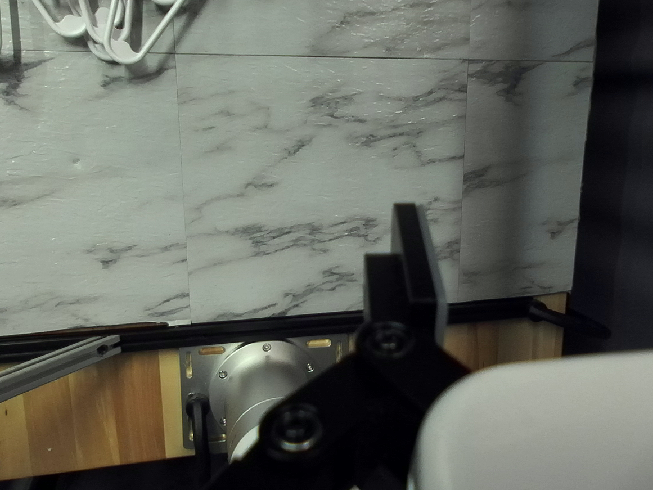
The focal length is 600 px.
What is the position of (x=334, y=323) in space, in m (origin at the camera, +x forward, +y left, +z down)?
(0.684, -0.010, 0.089)

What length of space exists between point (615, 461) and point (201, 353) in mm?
628

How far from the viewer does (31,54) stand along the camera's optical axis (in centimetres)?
55.4

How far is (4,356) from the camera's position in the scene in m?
0.607

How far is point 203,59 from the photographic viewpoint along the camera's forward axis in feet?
1.931

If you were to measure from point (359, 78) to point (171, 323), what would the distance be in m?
0.329

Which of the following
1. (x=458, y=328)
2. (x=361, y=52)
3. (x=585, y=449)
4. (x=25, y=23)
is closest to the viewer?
(x=585, y=449)

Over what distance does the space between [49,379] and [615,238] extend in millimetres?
736

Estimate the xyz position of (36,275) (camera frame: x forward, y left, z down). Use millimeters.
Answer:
(603, 289, 31)

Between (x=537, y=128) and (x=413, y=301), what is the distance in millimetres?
640

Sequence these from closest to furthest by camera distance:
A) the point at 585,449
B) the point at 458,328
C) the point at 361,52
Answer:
the point at 585,449 → the point at 361,52 → the point at 458,328

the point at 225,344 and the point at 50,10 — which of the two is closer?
the point at 50,10

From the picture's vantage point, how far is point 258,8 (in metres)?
0.588

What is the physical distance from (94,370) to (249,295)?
0.594 ft

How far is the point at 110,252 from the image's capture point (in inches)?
24.17

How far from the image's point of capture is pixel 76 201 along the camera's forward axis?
0.594 metres

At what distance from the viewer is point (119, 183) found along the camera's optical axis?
599 millimetres

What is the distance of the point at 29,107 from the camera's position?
1.851 ft

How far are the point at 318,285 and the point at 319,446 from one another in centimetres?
58.2

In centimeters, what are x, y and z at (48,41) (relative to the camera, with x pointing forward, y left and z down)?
(55.5, 25.8, -18.9)

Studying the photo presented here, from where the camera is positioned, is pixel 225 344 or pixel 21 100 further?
pixel 225 344

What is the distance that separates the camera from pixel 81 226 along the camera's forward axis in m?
0.601

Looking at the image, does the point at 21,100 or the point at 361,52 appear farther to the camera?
the point at 361,52
